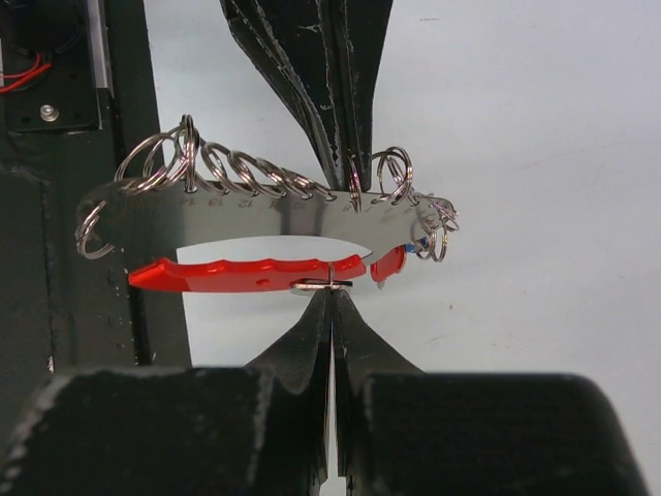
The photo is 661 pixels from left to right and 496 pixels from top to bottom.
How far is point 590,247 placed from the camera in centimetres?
45.6

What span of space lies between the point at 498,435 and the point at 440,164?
433 mm

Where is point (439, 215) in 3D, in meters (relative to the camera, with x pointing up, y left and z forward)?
(0.018, -0.052, 0.202)

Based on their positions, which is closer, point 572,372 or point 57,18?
point 57,18

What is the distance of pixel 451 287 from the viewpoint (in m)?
0.409

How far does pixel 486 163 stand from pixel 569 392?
45.7 cm

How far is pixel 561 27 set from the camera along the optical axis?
20.53 inches

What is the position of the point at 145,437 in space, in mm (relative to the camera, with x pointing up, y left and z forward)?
(-15, 15, 31)

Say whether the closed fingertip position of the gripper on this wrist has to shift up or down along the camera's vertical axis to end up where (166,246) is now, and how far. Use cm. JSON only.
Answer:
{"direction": "up", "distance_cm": 1.9}

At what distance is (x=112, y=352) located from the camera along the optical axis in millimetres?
328

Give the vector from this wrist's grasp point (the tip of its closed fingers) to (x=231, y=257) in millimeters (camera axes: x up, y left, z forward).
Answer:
(11, 93, 219)

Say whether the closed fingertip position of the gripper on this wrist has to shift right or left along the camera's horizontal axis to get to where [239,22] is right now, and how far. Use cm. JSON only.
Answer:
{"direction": "left", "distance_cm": 3.4}

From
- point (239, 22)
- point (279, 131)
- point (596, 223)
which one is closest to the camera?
point (239, 22)

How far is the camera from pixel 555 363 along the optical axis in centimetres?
41.5

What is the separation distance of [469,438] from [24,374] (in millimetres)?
386

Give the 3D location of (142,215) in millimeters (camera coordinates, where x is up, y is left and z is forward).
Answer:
(13, 70, 145)

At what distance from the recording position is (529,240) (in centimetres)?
44.1

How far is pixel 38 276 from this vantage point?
0.328 meters

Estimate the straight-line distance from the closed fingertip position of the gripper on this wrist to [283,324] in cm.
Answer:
22.5

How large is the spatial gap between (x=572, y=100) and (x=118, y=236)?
0.545 metres

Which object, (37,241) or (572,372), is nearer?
(37,241)

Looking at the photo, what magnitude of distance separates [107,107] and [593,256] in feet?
1.738

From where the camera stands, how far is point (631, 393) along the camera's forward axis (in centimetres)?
42.5

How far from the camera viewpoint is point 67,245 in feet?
1.109

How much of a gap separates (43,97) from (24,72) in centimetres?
2.6

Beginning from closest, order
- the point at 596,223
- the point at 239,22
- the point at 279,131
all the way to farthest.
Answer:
the point at 239,22, the point at 279,131, the point at 596,223
